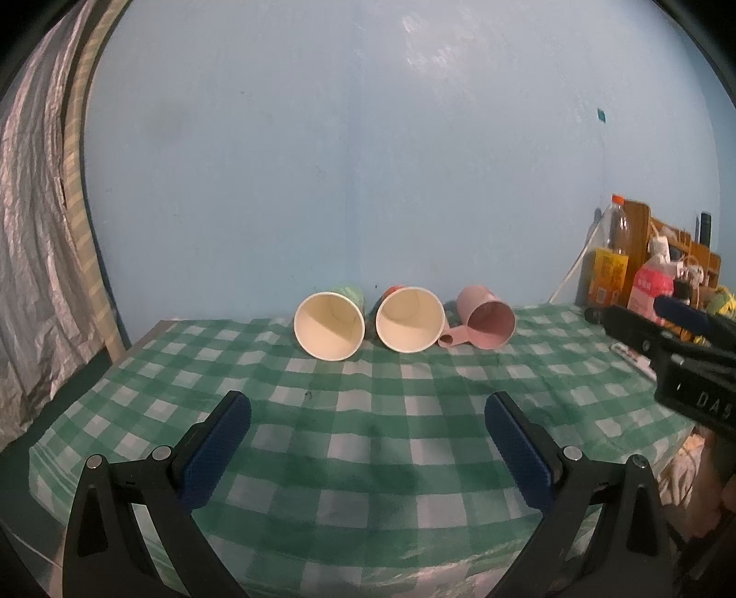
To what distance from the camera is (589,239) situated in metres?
0.466

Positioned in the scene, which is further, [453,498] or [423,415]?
[423,415]

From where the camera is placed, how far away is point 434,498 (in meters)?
0.169

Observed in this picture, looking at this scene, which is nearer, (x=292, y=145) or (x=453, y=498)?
(x=453, y=498)

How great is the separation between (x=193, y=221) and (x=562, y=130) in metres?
0.712

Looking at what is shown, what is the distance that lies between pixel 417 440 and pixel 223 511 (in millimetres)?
170

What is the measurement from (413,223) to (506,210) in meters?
0.178

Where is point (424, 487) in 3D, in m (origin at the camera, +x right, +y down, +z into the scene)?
(0.044, 0.133, 0.179)

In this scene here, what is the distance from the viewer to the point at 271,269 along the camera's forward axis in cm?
44.1

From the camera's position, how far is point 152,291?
42.8 centimetres

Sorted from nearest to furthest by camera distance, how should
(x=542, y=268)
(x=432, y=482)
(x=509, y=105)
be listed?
1. (x=432, y=482)
2. (x=509, y=105)
3. (x=542, y=268)

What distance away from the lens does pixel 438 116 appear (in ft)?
1.204

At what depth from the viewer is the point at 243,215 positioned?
0.403m

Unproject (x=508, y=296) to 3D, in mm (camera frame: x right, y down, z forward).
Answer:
(278, -26, 501)

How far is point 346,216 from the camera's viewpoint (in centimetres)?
42.1

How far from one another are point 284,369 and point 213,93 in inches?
18.00

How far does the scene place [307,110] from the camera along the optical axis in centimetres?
34.8

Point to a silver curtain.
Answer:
[32, 253]

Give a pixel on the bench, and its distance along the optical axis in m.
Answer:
(368, 460), 0.206 m
